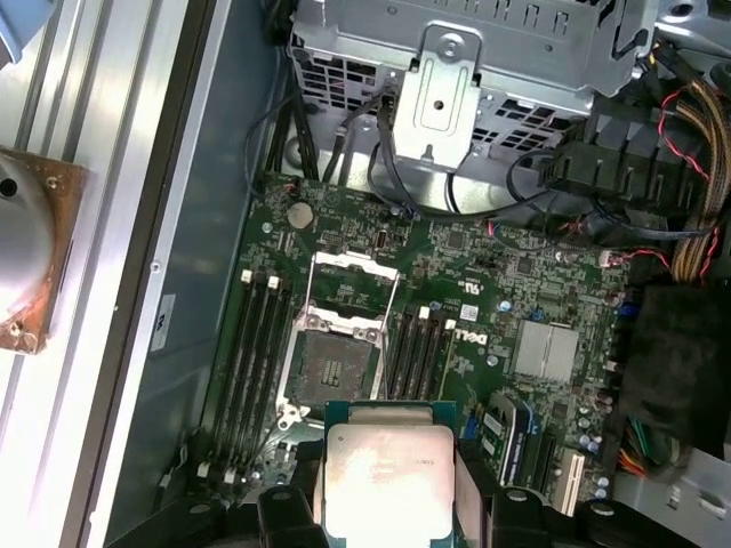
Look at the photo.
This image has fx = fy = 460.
Work out how far the green motherboard at (503, 275) is from the spot at pixel (247, 102). Just about 226 millimetres.
Please determine how far apart the CPU socket at (336, 365) and the spot at pixel (202, 45) are. My estimate is 233 millimetres.
camera to the green motherboard at (503, 275) distance pls The camera is 357 millimetres from the green motherboard at (503, 275).
